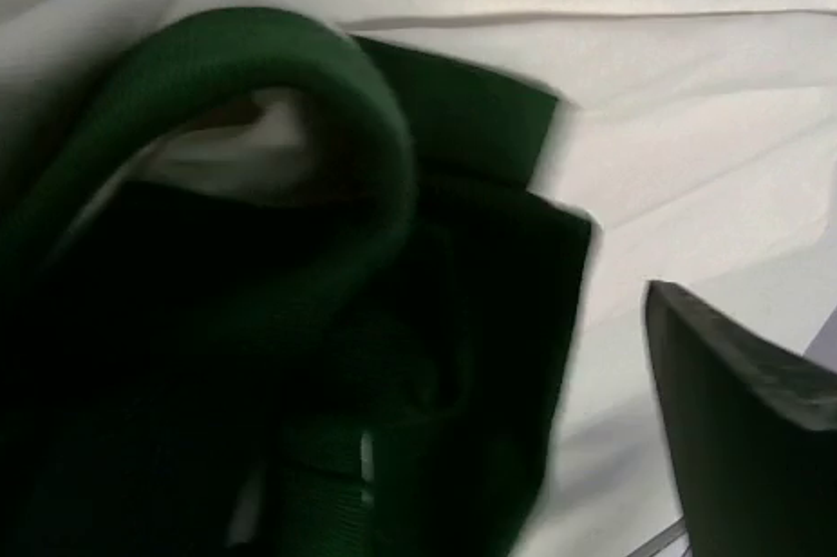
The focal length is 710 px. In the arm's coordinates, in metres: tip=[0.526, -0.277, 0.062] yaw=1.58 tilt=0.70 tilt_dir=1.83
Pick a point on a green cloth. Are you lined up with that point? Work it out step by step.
Green cloth: at (76, 400)
Where the gripper would land if lowered vertically: (458, 296)
Error right in the picture ≈ -0.067 m
Error up in the picture ≈ 0.040 m, after correcting for the viewing angle (in raw pixels, the point is below the landing spot)
Picture right, in the arm's axes = (cos(yaw), sin(yaw)) = (cos(1.58), sin(1.58)) = (-0.009, 1.000)
Picture up, in the arm's axes = (-sin(yaw), cos(yaw)) = (-1.000, -0.009)
Move = error right · picture right + error up · picture up = -0.067 · (-0.009, 1.000) + 0.040 · (-1.000, -0.009) = (-0.039, -0.067) m
New position = tip + move = (0.526, -0.277) + (-0.039, -0.067) = (0.487, -0.344) m
Length of the move = √((-0.039)² + (-0.067)²) = 0.078 m
Lined up (within 0.02 m)? 0.078 ≥ 0.02, so no
